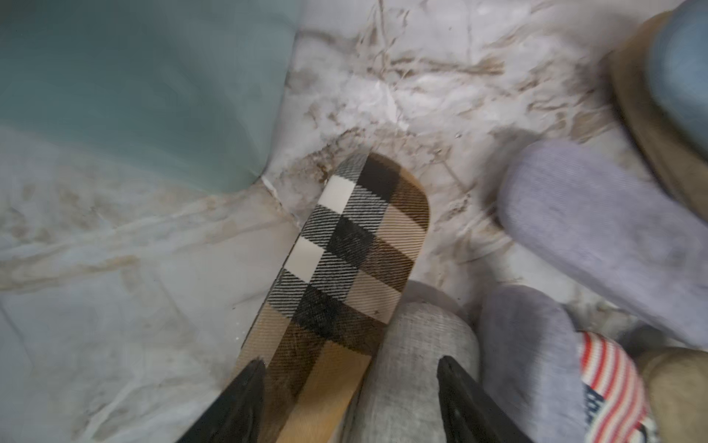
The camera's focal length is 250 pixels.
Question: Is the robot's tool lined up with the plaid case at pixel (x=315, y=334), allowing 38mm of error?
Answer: yep

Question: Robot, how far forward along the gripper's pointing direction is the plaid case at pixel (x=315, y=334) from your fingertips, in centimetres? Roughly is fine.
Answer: 2cm

